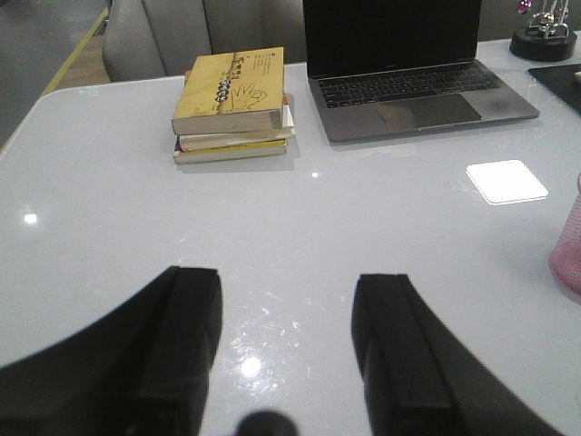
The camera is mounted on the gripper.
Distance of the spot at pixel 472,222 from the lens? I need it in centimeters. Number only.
48.6
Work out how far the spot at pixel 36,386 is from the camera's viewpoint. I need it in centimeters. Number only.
6.4
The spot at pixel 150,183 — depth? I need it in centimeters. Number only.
58.4
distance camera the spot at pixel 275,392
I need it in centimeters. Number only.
35.3
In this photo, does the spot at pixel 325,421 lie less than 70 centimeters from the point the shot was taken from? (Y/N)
Y.
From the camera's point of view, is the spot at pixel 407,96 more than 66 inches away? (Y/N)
N.
